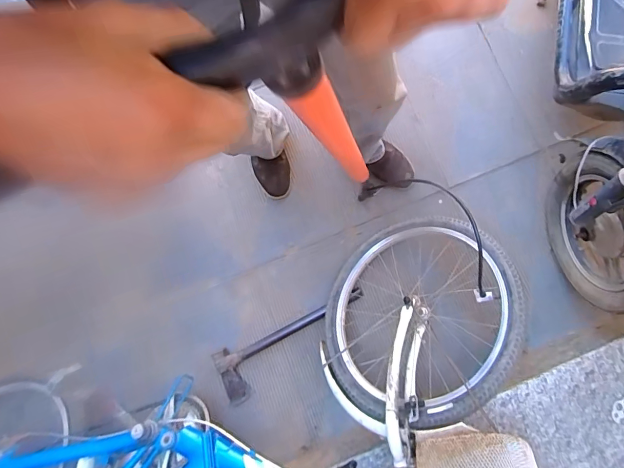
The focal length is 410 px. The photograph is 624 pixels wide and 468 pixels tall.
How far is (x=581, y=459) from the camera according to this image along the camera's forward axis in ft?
2.614

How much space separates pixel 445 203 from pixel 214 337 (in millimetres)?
718

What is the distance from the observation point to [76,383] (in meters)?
1.115

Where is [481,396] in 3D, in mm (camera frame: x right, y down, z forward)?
(321, 302, 760)

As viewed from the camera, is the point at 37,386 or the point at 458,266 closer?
the point at 458,266

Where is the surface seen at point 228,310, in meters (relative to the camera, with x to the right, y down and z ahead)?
(-0.213, 0.198, 1.171)

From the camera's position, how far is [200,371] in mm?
1132

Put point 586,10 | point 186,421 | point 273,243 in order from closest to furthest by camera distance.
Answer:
point 586,10
point 186,421
point 273,243

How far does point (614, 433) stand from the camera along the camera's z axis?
31.07 inches

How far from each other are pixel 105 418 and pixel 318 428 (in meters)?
0.498

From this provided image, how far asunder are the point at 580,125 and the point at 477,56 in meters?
0.364

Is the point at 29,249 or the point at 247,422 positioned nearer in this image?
the point at 247,422

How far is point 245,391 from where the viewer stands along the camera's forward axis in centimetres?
111.7

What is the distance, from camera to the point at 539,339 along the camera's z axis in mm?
959

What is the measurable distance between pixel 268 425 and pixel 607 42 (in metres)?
1.175

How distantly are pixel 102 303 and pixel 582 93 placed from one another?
1.278 m

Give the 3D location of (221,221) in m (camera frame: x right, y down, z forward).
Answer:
(-0.249, -0.044, 1.227)

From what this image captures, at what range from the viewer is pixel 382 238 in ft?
3.473

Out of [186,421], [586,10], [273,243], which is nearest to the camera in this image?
[586,10]

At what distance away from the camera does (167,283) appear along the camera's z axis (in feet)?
4.045

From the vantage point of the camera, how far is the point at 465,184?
108.6 centimetres

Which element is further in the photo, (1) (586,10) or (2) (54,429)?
(2) (54,429)

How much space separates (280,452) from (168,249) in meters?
0.617
